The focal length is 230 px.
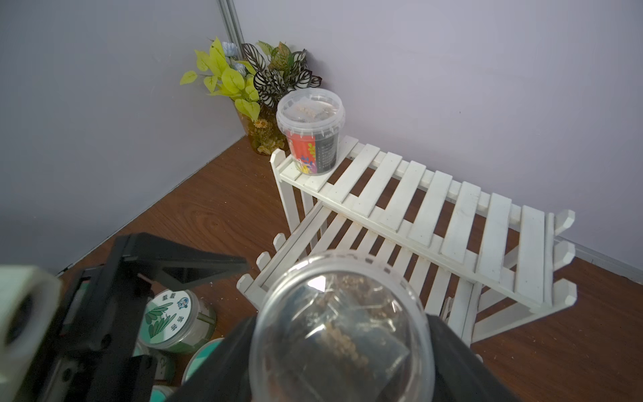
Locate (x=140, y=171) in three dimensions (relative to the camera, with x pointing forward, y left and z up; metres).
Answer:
(0.593, 0.511, 0.078)

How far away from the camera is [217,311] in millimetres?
451

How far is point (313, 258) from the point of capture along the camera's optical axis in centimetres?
9.5

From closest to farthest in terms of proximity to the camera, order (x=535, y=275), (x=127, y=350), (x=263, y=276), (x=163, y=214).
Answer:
(x=127, y=350) → (x=535, y=275) → (x=263, y=276) → (x=163, y=214)

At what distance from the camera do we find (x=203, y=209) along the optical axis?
610 millimetres

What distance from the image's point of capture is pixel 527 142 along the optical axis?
44.6cm

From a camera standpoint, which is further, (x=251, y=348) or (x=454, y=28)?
(x=454, y=28)

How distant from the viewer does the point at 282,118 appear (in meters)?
0.22

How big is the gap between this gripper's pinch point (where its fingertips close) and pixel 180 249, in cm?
15.2

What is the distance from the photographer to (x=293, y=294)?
0.09 meters

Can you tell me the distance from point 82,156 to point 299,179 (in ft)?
1.84

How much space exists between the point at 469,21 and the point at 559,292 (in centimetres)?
41.4

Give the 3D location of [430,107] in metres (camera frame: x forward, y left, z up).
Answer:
(0.512, -0.220, 0.202)

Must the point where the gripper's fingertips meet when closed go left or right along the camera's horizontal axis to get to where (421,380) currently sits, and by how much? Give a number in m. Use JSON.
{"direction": "right", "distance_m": 0.026}

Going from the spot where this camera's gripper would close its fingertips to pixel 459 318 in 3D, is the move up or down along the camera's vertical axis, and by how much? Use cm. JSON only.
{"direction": "down", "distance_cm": 9.9}

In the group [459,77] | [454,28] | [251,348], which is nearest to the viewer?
[251,348]

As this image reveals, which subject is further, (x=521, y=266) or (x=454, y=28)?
(x=454, y=28)

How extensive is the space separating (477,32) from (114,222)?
2.963ft

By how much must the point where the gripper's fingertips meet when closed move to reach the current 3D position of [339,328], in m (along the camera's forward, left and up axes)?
(-0.010, 0.003, 0.007)

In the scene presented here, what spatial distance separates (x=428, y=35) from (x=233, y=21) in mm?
553

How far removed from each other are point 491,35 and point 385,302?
1.595ft

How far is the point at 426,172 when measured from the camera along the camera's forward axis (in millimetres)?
280

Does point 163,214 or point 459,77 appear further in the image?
point 163,214

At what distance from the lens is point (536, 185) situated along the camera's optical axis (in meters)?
0.49

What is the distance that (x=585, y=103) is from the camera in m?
0.36

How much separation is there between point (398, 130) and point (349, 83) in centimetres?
17.2

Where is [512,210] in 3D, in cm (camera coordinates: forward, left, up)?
(24.5, -19.5, -0.8)
